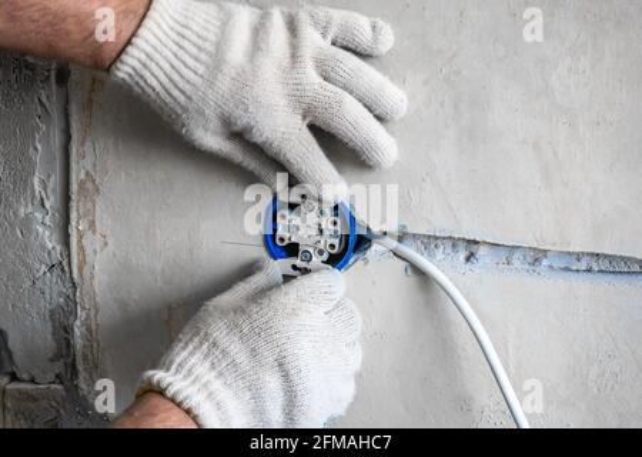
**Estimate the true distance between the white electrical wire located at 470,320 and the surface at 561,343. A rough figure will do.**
About 73 mm.

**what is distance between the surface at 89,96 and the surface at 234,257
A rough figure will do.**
About 170 mm.

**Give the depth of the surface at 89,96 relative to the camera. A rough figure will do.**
About 777 mm.

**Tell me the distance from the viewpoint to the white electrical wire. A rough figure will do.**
About 714 mm.

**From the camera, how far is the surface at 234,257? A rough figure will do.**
About 777 mm.

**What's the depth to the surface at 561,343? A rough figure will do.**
About 728 mm.

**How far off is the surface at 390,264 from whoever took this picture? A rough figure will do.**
About 751 mm.

